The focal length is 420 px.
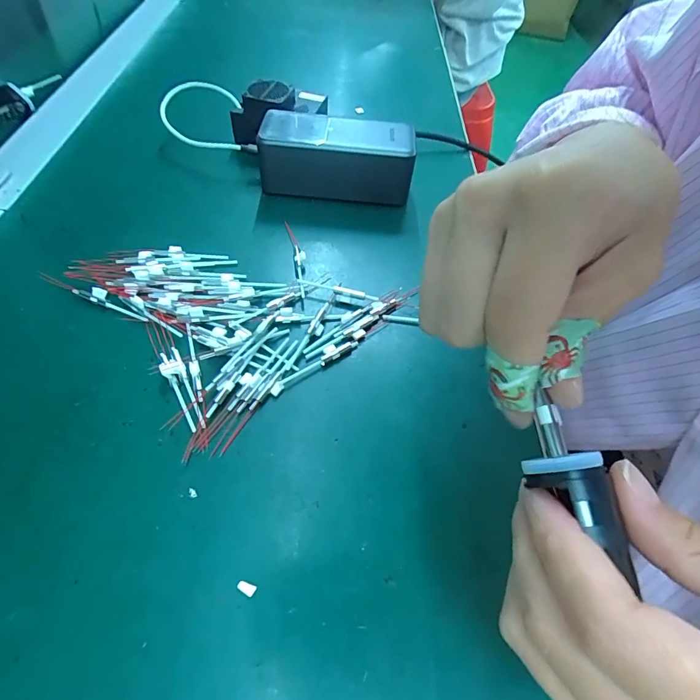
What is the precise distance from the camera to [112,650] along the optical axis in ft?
0.585

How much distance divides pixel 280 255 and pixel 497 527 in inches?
9.48

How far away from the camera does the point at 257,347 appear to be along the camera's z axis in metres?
0.269

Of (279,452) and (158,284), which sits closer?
(279,452)

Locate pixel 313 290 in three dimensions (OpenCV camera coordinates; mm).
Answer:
(-27, -43, 306)

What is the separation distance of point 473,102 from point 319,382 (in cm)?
106.2

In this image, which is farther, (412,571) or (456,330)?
(412,571)

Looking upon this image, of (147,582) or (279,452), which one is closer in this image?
(147,582)

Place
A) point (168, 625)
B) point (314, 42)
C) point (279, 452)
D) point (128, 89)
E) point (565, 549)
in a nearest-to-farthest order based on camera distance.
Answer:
point (565, 549) < point (168, 625) < point (279, 452) < point (128, 89) < point (314, 42)

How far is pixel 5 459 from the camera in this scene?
0.735 ft

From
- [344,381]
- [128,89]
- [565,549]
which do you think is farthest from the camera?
[128,89]

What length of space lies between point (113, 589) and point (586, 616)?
194 millimetres

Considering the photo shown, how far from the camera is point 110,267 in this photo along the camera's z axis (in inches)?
11.83

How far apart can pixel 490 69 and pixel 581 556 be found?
1146 millimetres

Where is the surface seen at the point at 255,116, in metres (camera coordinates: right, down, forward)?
(-0.089, -0.219, 0.393)

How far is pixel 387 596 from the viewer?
0.646ft

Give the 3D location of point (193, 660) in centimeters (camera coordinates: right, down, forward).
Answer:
(-6.7, 13.2, 17.8)

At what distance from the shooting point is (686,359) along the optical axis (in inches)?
7.51

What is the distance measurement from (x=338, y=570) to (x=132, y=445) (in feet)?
0.425

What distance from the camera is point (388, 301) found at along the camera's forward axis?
302 millimetres

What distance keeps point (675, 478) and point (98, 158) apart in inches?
20.12

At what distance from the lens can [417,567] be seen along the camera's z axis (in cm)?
20.3

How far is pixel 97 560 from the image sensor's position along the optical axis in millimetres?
197
